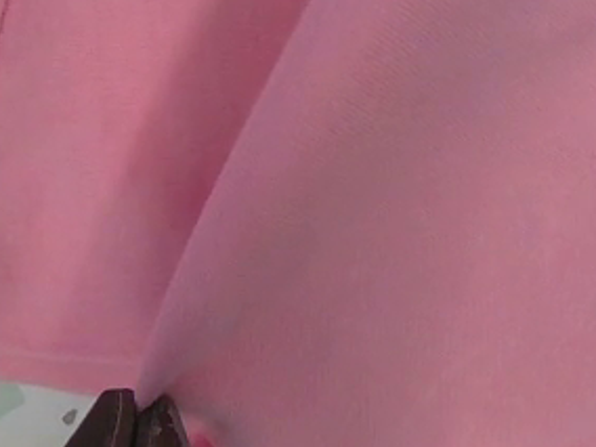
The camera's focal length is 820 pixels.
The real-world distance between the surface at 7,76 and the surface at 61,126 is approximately 0.6 inches.
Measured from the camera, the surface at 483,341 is 7.3 inches away.
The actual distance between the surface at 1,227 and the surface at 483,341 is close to 4.4 inches.
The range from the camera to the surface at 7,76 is 6.9 inches.
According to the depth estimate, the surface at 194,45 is 6.9 inches from the camera.
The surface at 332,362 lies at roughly 7.0 inches from the camera.
